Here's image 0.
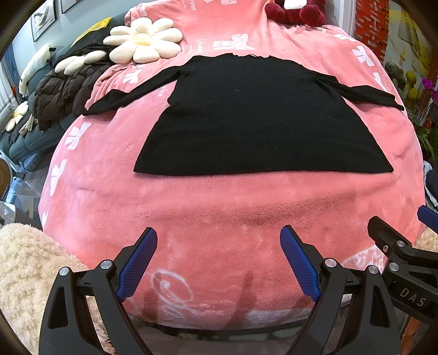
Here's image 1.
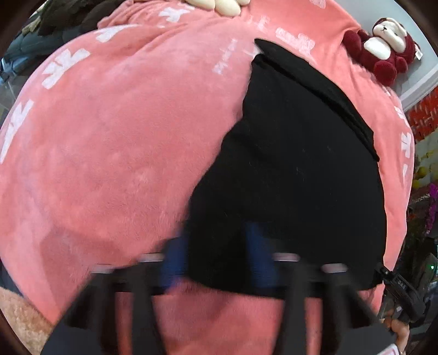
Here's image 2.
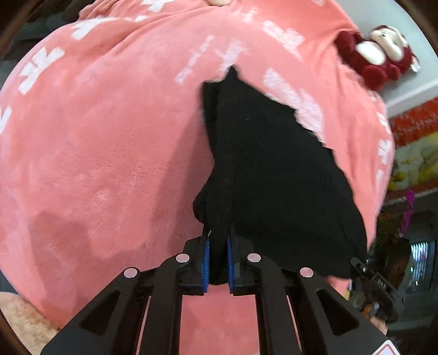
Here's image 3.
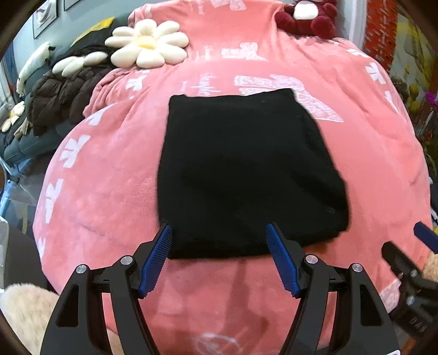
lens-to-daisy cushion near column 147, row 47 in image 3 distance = 64.2 cm
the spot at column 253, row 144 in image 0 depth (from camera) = 21.2 cm
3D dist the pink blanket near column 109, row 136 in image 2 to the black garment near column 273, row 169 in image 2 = 18.1 cm
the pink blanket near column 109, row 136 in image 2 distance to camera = 13.8 cm
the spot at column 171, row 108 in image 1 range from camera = 17.4 cm
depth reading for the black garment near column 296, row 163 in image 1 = 16.6 cm
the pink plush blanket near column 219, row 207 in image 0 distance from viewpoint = 18.2 cm
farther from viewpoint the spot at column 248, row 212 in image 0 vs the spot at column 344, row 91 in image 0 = The spot at column 344, row 91 in image 0
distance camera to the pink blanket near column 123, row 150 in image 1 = 14.6 cm
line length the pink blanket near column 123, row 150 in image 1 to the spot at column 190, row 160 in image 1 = 6.9 cm
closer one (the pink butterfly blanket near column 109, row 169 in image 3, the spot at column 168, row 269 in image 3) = The spot at column 168, row 269 in image 3
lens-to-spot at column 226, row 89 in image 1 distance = 20.3 cm
